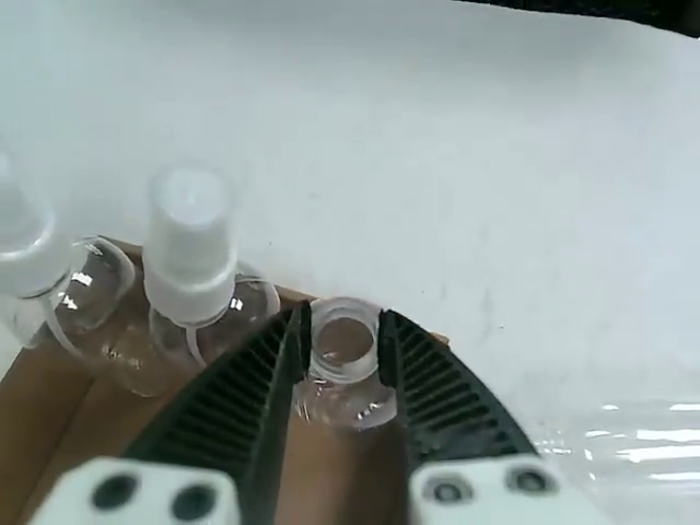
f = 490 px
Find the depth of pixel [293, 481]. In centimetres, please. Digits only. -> 21.2
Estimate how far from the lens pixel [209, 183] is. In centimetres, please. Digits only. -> 10.1
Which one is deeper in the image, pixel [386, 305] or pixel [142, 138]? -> pixel [142, 138]
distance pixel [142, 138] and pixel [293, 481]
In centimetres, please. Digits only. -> 21.9
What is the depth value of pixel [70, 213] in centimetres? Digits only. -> 28.0
